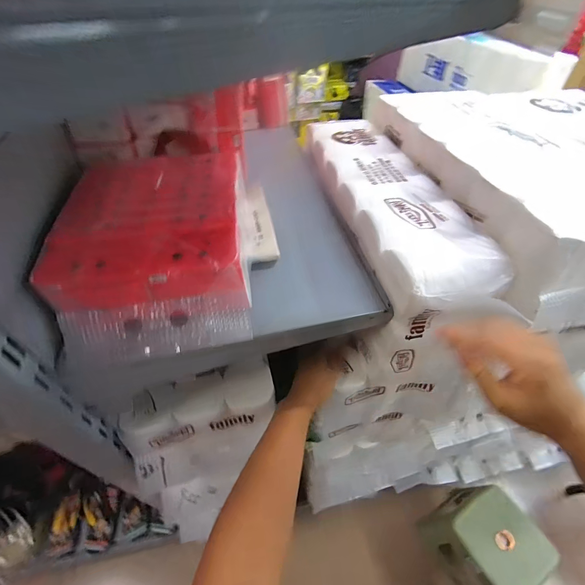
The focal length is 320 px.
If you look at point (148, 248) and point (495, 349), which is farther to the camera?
point (148, 248)

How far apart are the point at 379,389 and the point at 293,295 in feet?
0.822

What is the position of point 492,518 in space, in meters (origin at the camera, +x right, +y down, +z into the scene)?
(0.612, 0.691, 0.967)

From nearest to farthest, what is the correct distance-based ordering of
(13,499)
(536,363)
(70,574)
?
(536,363) → (13,499) → (70,574)

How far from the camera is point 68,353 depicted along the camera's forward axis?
1.139ft

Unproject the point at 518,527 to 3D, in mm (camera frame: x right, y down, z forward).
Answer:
(680, 709, 954)

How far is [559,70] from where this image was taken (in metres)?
0.671

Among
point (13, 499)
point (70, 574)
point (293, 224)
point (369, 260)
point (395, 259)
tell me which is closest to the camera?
point (395, 259)

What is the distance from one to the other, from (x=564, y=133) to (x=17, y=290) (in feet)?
2.648

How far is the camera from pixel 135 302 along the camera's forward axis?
339 millimetres

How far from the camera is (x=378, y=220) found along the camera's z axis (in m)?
0.427

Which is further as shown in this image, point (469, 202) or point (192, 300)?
point (469, 202)

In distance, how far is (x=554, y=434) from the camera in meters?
0.260

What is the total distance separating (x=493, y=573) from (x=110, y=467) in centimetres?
106.4

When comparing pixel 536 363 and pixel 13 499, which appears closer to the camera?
pixel 536 363

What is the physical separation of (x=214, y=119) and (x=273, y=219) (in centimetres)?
17.5

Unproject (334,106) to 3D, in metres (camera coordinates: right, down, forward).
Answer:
(0.270, -1.192, 2.030)

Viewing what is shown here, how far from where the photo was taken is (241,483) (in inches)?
14.40

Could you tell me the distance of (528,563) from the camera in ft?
2.984

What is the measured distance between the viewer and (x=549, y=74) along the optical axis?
0.672 meters

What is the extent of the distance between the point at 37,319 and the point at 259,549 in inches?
12.94

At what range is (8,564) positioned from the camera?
99.4 centimetres

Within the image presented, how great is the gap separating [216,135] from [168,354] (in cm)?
35.0
